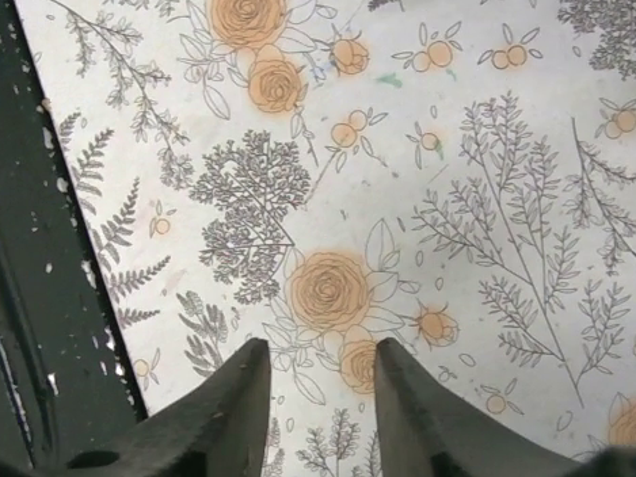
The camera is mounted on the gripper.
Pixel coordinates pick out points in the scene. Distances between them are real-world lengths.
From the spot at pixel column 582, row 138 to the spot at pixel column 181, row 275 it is 208 mm.
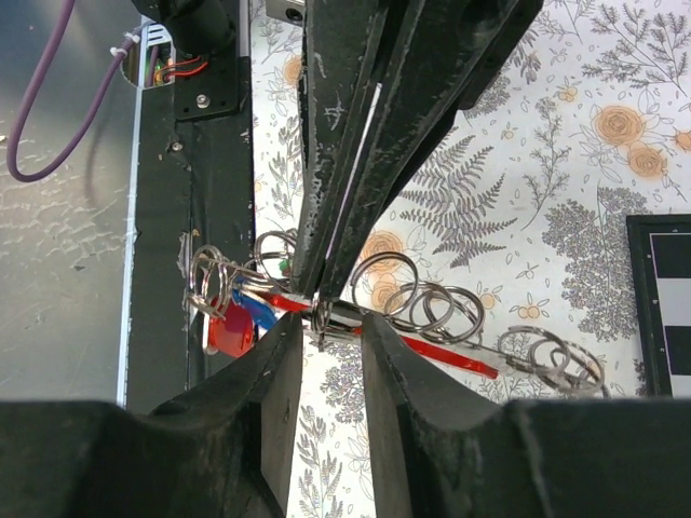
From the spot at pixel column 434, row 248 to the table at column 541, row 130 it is 148 mm.
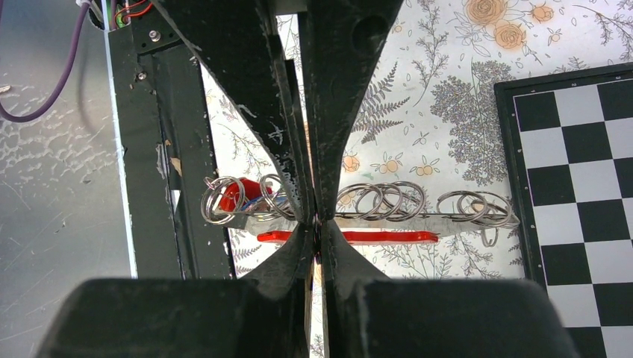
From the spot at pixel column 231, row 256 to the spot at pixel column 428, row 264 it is 216 mm.
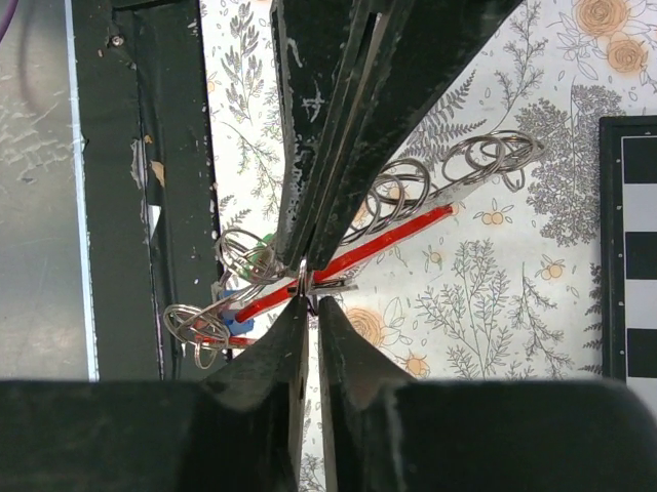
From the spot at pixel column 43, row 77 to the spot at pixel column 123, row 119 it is 96 mm.
